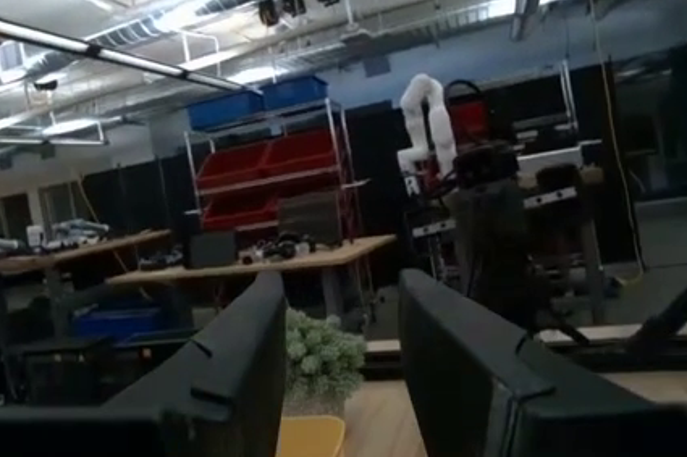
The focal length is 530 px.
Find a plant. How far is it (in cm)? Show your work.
Pixel: (325, 351)
Endpoints: (325, 320), (325, 401)
Span in pixels = 401 − 320 = 81 px
Real span ≈ 9.4 cm
Distance = focal length × real span / span in pixels = 530 × 9.4 / 81 = 61.5 cm
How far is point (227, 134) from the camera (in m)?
4.194
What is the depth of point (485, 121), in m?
3.583
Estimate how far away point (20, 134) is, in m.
5.082
